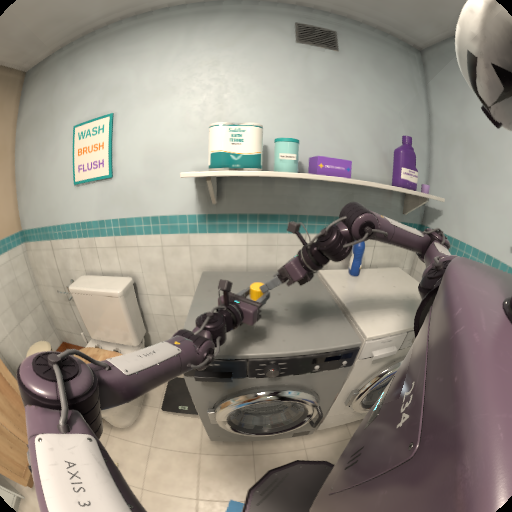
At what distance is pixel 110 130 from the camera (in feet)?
2.512

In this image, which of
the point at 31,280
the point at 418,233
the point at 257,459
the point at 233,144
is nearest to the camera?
the point at 418,233

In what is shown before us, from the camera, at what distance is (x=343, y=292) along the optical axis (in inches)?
35.69

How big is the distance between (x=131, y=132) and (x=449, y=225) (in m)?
1.792

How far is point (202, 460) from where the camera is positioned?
749 millimetres

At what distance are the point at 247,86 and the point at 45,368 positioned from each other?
113.3 cm

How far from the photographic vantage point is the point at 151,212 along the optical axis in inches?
37.98

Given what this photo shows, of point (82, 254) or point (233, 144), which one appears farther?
point (82, 254)

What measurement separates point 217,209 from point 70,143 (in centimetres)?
100.3

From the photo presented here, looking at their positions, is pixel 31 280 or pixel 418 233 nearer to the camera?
pixel 418 233

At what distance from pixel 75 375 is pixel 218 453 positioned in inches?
47.51

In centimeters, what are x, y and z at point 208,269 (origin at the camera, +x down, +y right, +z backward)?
(7.2, -25.2, -110.1)

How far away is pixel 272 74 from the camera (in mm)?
752

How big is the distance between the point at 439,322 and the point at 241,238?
0.977m

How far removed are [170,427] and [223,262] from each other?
1093 mm

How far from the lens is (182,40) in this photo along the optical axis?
62.6 cm

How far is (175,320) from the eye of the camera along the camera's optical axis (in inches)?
47.76

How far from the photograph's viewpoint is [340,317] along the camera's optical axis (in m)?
0.736

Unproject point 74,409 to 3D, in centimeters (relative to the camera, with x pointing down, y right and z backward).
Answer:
(13.2, -15.6, -9.8)

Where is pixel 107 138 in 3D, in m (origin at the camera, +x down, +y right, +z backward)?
(-0.603, -0.762, -0.779)

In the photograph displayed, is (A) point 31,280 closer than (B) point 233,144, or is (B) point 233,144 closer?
(B) point 233,144

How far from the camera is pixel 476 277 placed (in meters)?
0.111

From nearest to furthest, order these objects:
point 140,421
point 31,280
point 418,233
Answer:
point 418,233 < point 140,421 < point 31,280
